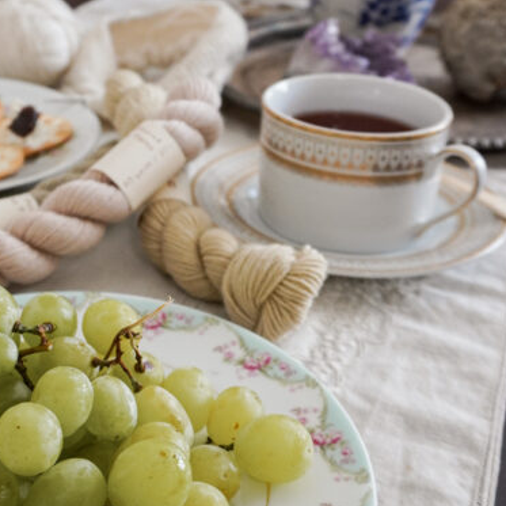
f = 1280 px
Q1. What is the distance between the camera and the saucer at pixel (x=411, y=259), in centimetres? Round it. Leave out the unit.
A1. 57

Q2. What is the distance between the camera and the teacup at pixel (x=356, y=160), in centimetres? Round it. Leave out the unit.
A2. 55

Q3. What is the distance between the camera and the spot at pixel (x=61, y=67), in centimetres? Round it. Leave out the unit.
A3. 76

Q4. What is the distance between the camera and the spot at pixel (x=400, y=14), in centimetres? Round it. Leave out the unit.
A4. 80

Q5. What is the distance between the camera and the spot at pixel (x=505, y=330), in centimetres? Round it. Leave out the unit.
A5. 54

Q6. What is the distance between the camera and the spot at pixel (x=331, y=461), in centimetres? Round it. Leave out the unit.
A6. 42

